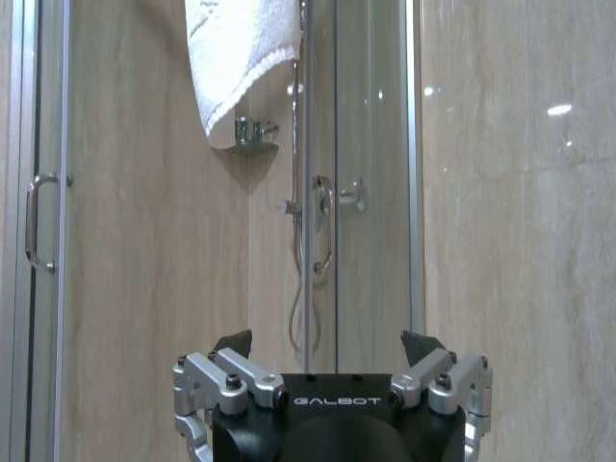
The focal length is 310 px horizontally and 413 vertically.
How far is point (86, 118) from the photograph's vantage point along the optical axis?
1.043 metres

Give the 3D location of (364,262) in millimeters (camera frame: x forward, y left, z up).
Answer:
(1065, -178, -63)

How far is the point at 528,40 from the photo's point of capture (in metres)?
0.754

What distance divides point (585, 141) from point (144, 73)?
4.473 feet

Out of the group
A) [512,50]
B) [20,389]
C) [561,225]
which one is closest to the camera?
[561,225]

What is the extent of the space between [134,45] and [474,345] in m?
1.349

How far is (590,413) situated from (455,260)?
35.7cm

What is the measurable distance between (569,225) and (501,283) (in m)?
0.167

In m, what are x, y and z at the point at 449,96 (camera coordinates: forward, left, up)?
(0.870, -0.384, 0.294)

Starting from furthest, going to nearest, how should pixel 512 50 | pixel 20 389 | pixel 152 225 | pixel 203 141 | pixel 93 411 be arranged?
pixel 203 141 → pixel 152 225 → pixel 93 411 → pixel 20 389 → pixel 512 50

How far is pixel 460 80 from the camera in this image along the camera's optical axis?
0.852 m

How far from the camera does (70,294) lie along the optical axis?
0.905 meters

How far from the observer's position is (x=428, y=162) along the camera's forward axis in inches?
35.65

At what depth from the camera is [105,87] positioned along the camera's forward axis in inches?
42.75

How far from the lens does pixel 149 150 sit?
119.3 centimetres

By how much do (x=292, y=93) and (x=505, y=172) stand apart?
2.777ft

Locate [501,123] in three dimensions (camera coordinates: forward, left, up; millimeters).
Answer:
(786, -478, 215)

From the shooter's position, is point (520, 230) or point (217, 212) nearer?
point (520, 230)

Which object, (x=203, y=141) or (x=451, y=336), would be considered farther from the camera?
(x=203, y=141)

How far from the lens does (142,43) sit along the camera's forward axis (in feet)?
3.871

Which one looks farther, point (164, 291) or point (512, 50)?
point (164, 291)

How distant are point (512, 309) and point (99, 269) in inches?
49.05

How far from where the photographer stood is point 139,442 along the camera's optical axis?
1.143m
